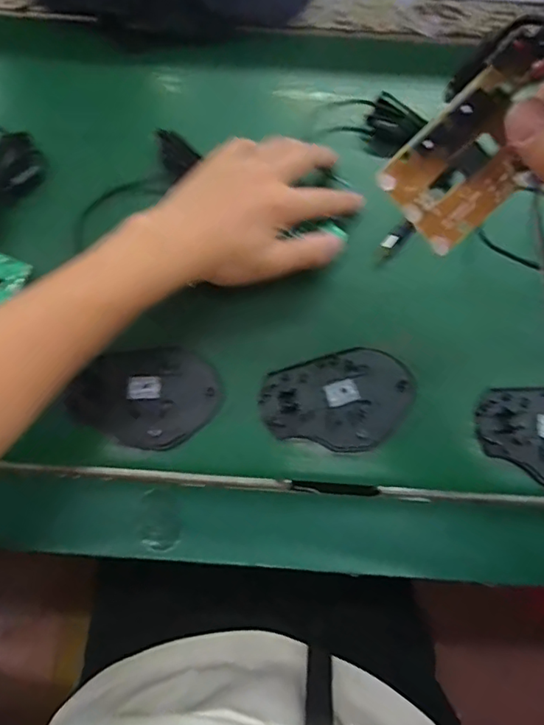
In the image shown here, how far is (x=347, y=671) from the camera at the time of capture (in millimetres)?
519

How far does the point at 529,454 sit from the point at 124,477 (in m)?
0.291

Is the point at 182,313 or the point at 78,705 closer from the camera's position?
the point at 182,313

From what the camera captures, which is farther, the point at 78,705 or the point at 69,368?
the point at 78,705

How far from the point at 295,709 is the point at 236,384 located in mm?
260

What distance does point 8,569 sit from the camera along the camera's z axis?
43.49 inches

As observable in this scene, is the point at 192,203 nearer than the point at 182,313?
Yes

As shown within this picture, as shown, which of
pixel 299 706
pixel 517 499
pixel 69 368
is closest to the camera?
pixel 69 368

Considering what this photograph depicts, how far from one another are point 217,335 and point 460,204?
0.772ft

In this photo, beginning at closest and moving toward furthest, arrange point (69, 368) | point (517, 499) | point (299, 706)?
point (69, 368)
point (517, 499)
point (299, 706)

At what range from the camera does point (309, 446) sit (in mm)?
393

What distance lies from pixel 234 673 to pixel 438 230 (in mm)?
405

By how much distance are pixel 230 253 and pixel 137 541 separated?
0.681ft

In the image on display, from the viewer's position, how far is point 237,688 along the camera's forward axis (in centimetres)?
44.4

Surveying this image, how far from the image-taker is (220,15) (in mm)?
495

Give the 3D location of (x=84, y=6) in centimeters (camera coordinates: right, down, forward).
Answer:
(-17.1, -32.4, 49.5)

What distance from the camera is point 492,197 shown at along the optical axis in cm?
22.0

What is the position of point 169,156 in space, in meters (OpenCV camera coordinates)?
(-0.086, -0.175, 0.460)

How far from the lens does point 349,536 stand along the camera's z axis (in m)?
0.381

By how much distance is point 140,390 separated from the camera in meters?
0.399

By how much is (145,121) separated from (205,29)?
9.8 centimetres

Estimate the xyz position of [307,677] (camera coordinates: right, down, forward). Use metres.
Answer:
(0.029, 0.260, 0.448)

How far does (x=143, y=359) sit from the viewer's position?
40.7cm
